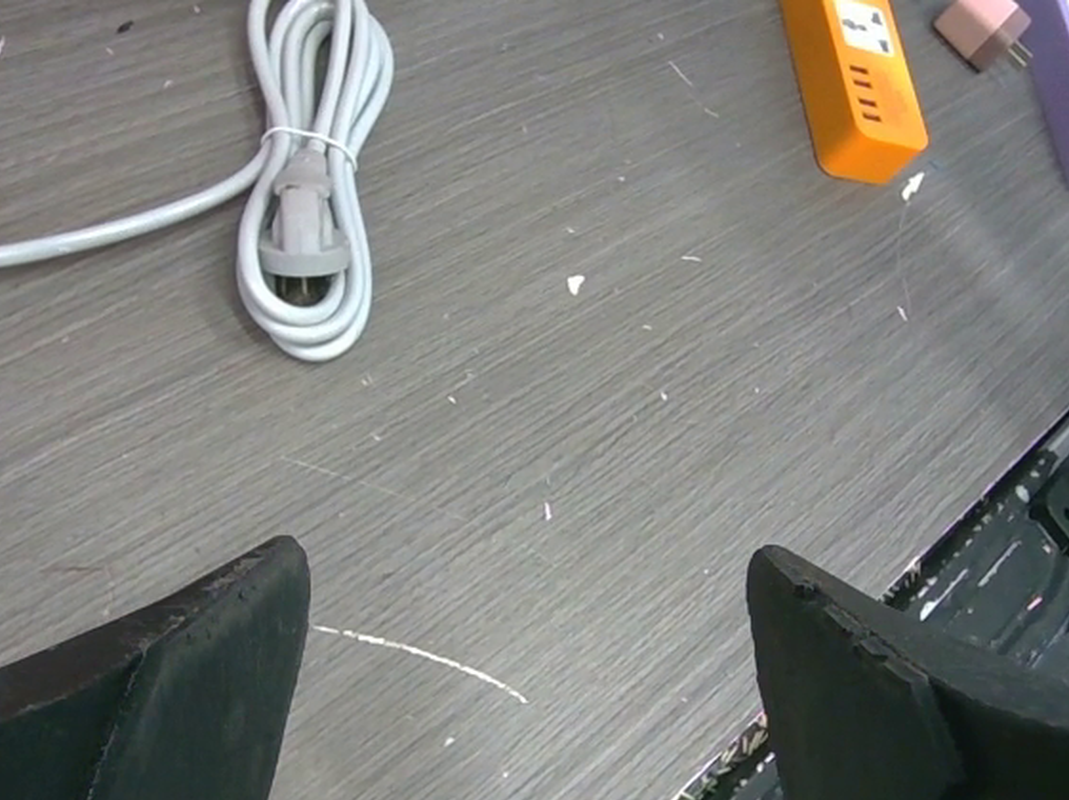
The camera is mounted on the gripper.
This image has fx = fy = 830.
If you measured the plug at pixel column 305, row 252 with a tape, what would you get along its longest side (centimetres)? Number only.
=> 4.6
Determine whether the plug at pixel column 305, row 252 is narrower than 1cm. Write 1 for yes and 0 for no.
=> 0
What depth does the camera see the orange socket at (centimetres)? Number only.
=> 41.5
